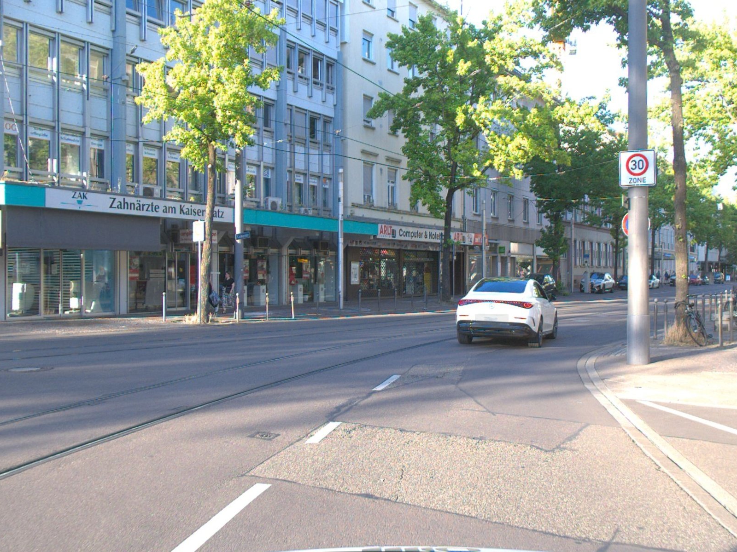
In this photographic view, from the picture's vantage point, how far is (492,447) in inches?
263

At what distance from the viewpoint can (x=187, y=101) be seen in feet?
79.5

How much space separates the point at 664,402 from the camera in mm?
9155

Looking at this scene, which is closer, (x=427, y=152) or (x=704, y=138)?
(x=704, y=138)

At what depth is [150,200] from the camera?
25361mm

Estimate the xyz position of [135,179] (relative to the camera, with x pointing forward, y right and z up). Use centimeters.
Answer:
(2842, -886, 350)

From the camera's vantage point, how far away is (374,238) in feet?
126

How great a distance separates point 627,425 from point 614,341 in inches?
412

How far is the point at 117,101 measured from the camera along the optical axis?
89.4 feet

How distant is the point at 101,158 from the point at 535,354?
21352mm

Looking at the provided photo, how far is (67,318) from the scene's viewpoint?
25121 mm

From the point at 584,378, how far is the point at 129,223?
17.9 m

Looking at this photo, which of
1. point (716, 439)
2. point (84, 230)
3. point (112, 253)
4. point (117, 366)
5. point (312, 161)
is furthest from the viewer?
point (312, 161)

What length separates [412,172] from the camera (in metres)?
39.0

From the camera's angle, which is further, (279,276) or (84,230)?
(279,276)

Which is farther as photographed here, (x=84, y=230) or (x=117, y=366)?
(x=84, y=230)

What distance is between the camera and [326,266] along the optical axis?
39412mm

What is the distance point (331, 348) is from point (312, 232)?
1913 centimetres

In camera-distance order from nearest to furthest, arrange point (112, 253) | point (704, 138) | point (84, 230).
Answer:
point (84, 230)
point (112, 253)
point (704, 138)

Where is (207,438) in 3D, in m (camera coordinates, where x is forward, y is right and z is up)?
(6.96, -1.50, -1.44)

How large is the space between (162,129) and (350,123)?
12744 millimetres

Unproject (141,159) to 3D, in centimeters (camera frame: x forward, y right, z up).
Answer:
(2847, -866, 425)

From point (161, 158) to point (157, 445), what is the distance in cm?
2437
